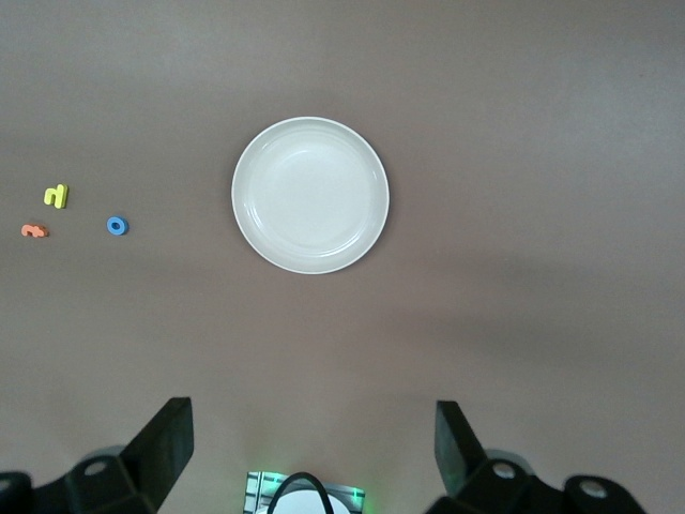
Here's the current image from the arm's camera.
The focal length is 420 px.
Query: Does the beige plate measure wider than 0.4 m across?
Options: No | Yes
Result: No
